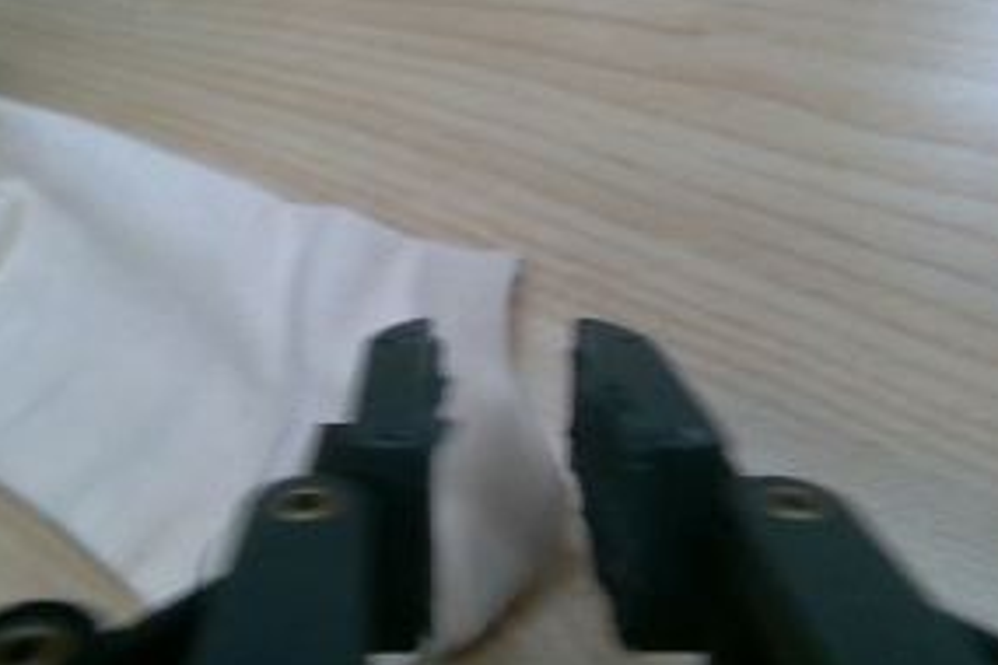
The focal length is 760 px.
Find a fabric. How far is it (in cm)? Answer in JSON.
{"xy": [103, 316], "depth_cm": 16.5}
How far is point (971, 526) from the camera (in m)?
0.11
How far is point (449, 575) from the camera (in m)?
0.10
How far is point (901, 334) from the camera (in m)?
0.13
